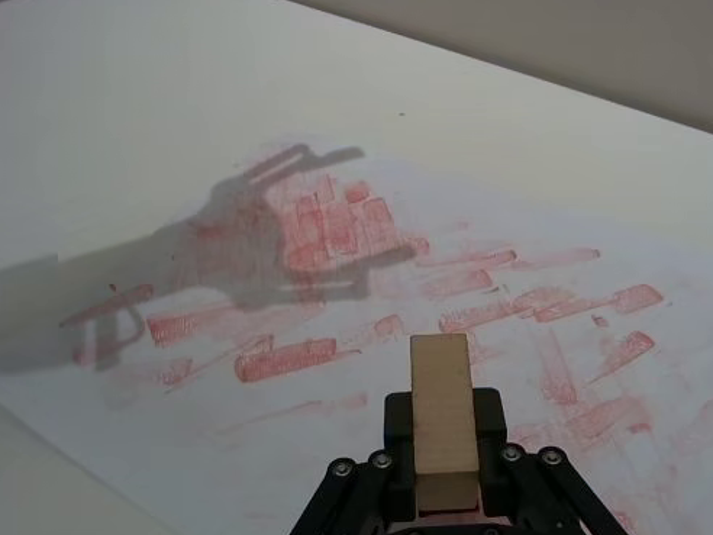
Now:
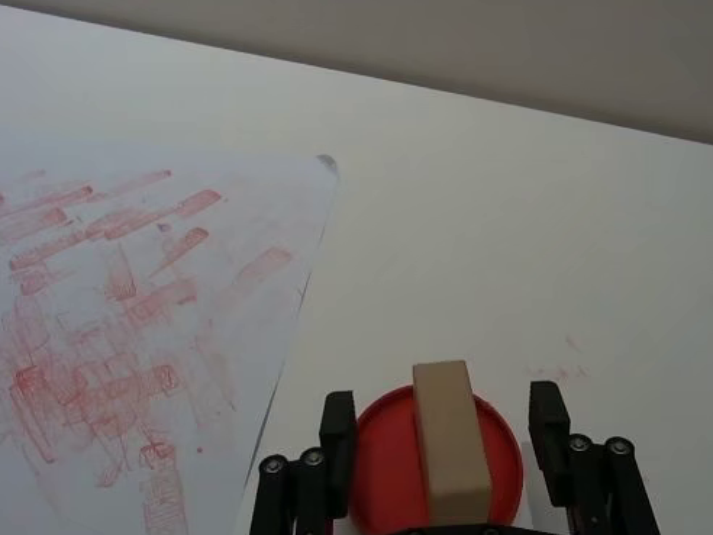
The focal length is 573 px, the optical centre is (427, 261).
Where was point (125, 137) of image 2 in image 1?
[547, 200]
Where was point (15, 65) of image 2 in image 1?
[435, 105]
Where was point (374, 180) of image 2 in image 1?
out of view
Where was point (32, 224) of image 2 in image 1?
[458, 281]
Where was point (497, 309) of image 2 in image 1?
out of view
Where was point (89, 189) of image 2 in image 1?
[513, 253]
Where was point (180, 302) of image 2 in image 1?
[631, 428]
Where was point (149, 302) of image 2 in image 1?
[594, 417]
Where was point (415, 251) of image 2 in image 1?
out of view
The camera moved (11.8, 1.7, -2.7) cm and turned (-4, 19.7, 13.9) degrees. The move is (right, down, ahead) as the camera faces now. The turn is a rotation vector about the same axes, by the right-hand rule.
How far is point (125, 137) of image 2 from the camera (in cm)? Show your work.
In image 1: (547, 200)
Lens distortion: small
Corrected for the turn = (547, 200) rotated by (4, -19.7, -13.9) degrees = (327, 157)
Disparity in x = 327 - 125 = 202 px
Pixels from centre = 327 - 427 = -100 px
Depth = (focal length × move right - pixels from centre × move ahead) / disparity = (573 × 11.8 - (-100) × (-2.7)) / 202 = (6761.4 - 270) / 202 = 6491.4 / 202 = 32.1 cm
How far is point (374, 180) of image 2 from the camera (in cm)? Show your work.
In image 1: out of view, so can't triangulate
Depth ≈ 30.6 cm
